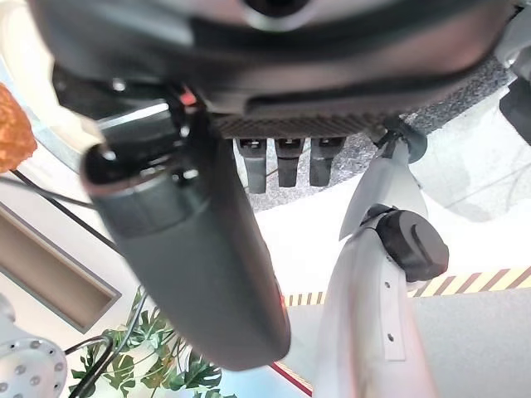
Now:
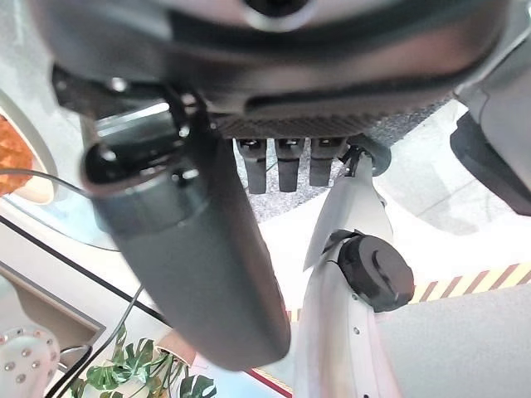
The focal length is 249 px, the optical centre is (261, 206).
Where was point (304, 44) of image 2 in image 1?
on the gripper
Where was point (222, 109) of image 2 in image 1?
on the gripper
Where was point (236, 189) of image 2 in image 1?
on the gripper
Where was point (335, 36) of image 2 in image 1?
on the gripper
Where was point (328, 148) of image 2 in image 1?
on the gripper
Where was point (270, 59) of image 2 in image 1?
on the gripper
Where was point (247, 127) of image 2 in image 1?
on the gripper
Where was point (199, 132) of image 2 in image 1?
on the gripper
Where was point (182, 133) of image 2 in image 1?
on the gripper
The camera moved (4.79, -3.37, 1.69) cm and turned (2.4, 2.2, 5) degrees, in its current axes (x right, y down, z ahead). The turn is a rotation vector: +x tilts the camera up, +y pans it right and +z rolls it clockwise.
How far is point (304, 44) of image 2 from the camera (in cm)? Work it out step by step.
Same point in image 1: it moves with the camera, so can't triangulate
Depth by eye ~ 4.8 cm
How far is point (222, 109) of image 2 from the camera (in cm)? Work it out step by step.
Same point in image 1: it moves with the camera, so can't triangulate
Depth by eye ~ 6.1 cm
